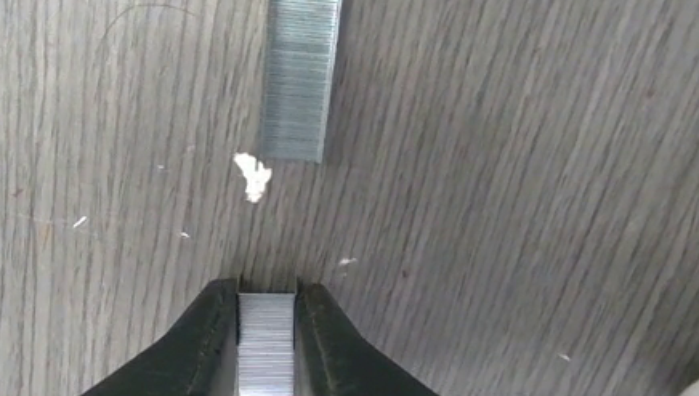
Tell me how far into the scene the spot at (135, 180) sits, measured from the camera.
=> ~136 mm
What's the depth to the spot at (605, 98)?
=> ~136 mm
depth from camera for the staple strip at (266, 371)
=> ~155 mm
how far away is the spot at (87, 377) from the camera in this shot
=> ~156 mm
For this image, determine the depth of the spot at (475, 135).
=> ~138 mm
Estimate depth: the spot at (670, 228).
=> ~149 mm
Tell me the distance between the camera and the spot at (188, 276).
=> ~146 mm
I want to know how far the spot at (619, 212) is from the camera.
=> ~147 mm
